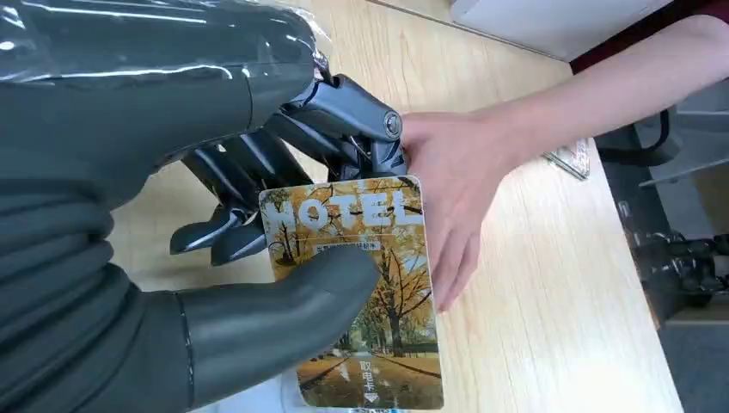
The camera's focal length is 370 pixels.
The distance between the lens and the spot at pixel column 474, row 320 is 24cm.
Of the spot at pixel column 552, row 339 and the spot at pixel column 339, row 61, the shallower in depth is the spot at pixel column 339, row 61.
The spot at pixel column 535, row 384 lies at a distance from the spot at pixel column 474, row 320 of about 7cm.
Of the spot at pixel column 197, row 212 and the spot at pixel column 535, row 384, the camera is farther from the spot at pixel column 535, row 384.
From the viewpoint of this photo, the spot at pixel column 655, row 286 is 171cm away.
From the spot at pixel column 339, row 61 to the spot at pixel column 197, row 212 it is 13cm.
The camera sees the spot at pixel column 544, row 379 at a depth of 26cm.
